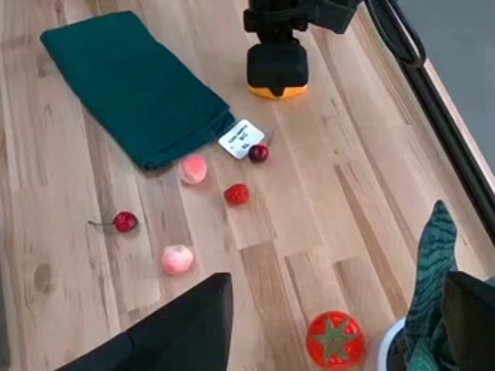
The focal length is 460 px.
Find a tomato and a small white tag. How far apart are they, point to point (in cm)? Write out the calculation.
Tomato: at (337, 341), depth ≈ 42.2 cm
Small white tag: at (244, 134), depth ≈ 55.3 cm
Gap in the image plane ≈ 23.3 cm
Depth gap = 55.3 - 42.2 = 13.1 cm
Total distance = √(gap in the image plane² + depth gap²) = √(23.3² + 13.1²) = 26.7 cm
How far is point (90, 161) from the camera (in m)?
0.53
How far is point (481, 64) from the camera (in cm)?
189.0
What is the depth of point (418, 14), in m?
1.98
